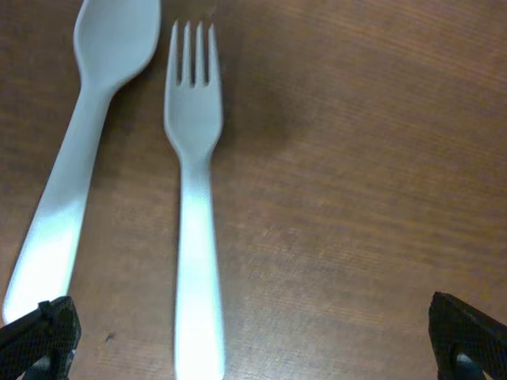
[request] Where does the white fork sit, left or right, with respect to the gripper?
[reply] left
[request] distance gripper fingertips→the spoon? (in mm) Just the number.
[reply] 128
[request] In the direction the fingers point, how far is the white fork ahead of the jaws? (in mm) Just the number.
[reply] 87
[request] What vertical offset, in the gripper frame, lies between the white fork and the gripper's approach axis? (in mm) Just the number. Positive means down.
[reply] -45
